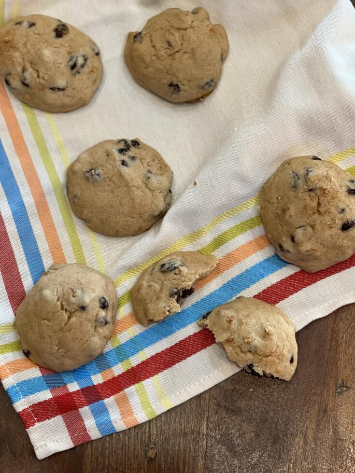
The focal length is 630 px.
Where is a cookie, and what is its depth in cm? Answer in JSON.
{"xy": [120, 187], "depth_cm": 41.4}
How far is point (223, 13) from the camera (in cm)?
43.5
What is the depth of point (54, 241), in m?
0.43
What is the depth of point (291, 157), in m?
0.42
